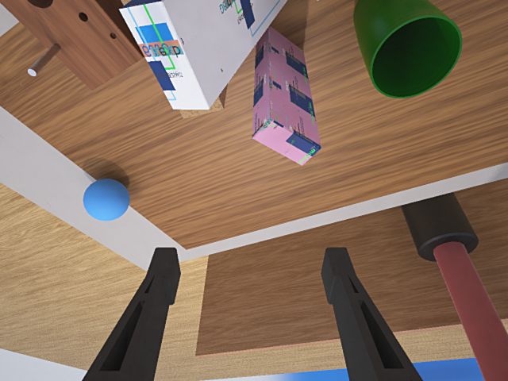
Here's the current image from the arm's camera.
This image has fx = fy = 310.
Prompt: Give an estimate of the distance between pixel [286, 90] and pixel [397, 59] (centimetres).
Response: 11 centimetres

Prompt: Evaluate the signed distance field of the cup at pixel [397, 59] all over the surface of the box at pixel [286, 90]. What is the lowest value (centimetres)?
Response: 4 centimetres

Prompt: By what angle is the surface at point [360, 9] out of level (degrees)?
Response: 85°

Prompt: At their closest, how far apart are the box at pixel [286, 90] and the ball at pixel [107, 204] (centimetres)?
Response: 25 centimetres

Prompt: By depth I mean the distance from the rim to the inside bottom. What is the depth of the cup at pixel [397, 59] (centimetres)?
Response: 8 centimetres

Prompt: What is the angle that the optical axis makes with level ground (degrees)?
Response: 41°

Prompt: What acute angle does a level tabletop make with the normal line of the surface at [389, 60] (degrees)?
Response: 4°

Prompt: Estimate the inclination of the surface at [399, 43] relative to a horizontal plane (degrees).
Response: 85°

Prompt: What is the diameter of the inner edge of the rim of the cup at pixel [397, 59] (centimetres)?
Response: 5 centimetres

